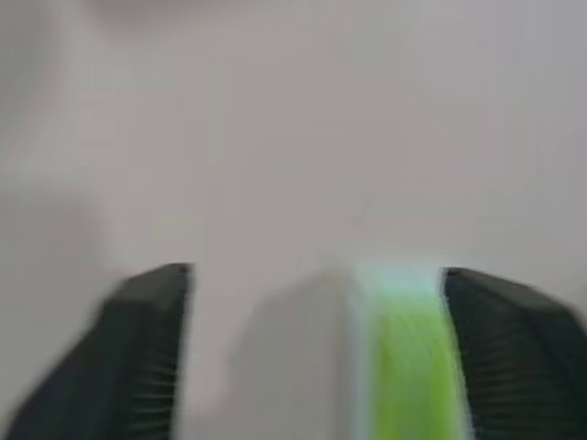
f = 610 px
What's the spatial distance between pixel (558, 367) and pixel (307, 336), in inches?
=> Estimated: 2.7 inches.
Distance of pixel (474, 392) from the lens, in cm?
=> Depth: 8.8 centimetres.
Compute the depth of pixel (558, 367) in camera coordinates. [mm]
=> Roughly 69 millimetres.
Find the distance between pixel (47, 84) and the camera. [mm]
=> Around 146 millimetres.
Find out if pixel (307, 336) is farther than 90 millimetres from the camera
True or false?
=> true
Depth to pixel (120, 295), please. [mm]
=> Around 82 millimetres.
